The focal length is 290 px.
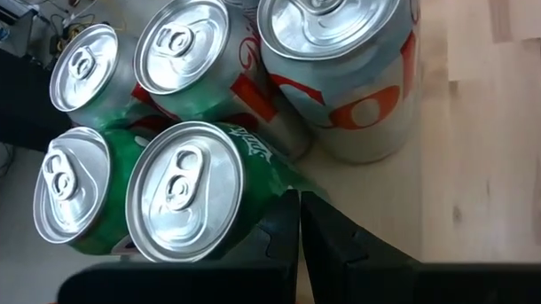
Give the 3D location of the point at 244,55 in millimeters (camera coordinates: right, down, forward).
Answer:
(-11, -42, 125)

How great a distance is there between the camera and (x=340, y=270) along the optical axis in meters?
0.06

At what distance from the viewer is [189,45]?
126mm

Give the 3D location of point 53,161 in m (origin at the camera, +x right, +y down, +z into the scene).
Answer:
(-0.103, 0.005, 0.136)

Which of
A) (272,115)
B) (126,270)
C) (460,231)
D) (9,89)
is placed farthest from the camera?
(9,89)

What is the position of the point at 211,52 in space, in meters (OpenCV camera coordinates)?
(-0.025, -0.042, 0.121)

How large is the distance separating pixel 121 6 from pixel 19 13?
1.11 metres

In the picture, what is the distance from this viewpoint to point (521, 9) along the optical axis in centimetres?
31.9

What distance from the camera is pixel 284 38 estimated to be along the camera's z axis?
0.11 m

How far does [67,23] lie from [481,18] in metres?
3.04

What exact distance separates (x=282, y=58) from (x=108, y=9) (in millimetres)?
2736

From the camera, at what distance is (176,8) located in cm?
13.7

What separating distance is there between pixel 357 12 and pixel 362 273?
8.4cm

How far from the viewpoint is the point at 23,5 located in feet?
8.24

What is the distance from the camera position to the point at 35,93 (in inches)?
75.21

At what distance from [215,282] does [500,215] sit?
33.5cm

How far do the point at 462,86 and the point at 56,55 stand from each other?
2918 millimetres

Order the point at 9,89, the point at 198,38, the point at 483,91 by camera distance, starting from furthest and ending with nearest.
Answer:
the point at 9,89 > the point at 483,91 > the point at 198,38

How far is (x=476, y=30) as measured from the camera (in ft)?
1.09

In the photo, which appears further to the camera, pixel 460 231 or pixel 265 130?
pixel 460 231

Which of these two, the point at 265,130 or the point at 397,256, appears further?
the point at 265,130

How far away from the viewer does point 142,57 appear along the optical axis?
0.14 m

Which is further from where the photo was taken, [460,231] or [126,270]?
[460,231]
